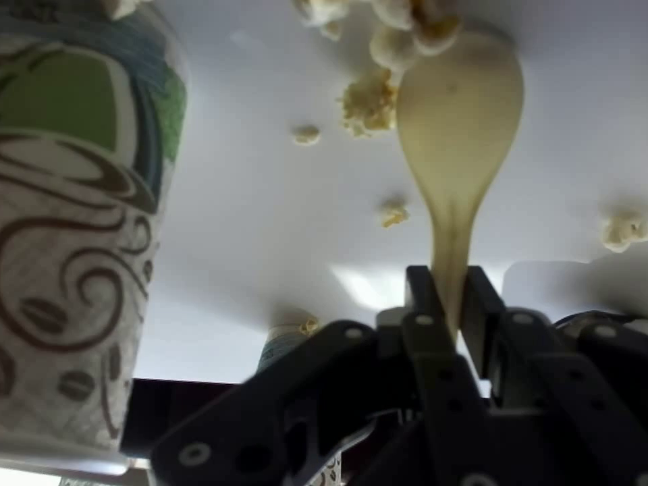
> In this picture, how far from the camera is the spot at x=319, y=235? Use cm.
It's 23.9 cm away.
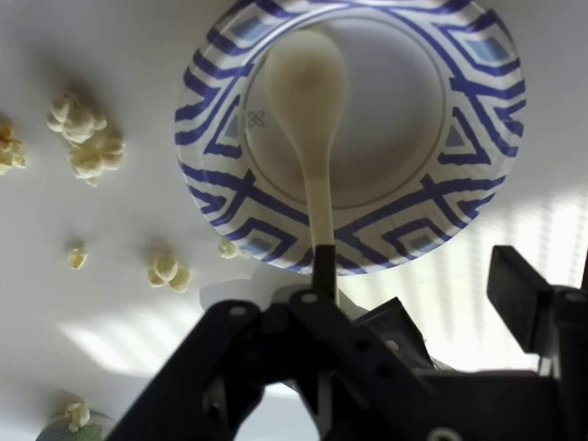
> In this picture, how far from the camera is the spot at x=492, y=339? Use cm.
It's 34.3 cm away.
